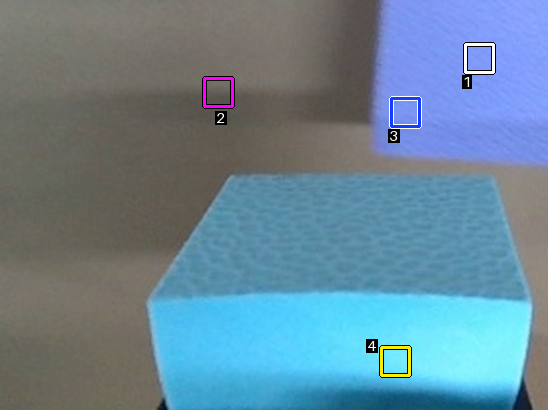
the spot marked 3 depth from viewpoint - 23.2 centimeters.
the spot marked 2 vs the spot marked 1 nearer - The spot marked 1.
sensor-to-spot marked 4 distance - 12.3 centimeters.
